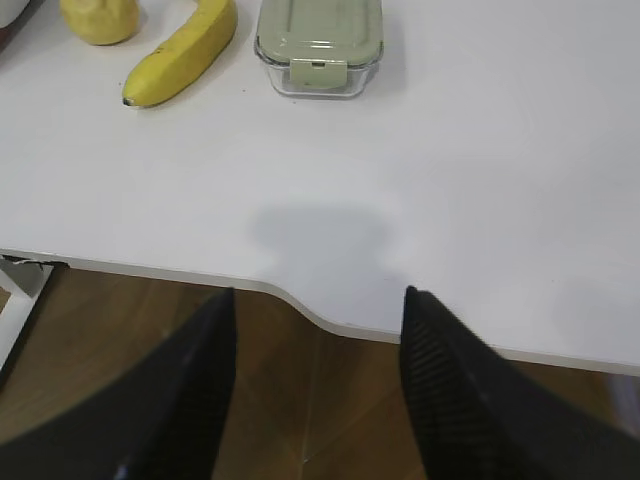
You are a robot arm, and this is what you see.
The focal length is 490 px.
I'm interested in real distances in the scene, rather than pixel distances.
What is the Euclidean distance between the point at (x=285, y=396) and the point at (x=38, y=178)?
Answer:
Somewhere around 0.843 metres.
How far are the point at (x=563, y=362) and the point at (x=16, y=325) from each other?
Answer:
1.191 metres or so.
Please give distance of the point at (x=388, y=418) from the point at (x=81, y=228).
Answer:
About 0.898 metres.
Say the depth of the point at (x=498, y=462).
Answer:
Somewhere near 0.064 metres.
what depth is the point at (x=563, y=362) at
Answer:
Maybe 0.323 metres.
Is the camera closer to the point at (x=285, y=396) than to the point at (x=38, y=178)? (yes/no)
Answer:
No
